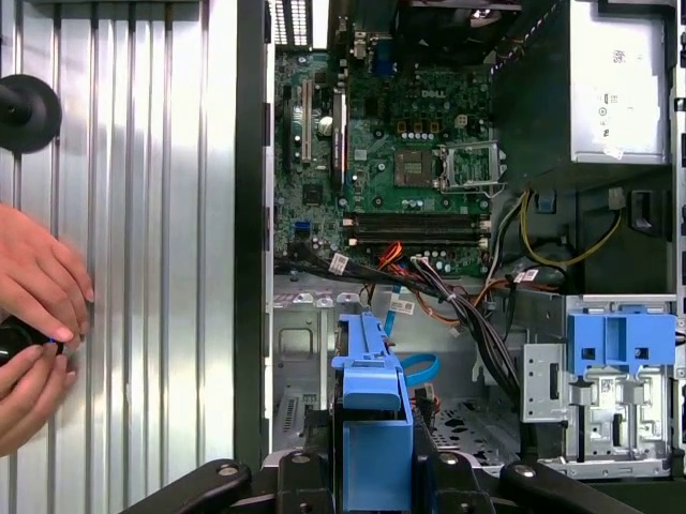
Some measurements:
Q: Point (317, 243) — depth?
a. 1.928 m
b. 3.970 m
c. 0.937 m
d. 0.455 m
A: d
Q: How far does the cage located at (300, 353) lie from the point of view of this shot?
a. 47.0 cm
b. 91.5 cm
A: a
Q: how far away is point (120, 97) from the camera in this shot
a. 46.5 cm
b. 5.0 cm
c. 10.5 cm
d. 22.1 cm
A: a
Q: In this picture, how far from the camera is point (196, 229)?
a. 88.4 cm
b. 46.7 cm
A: b
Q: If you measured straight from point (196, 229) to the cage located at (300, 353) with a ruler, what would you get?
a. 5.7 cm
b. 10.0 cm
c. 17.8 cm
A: c
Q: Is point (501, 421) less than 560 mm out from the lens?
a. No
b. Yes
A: b
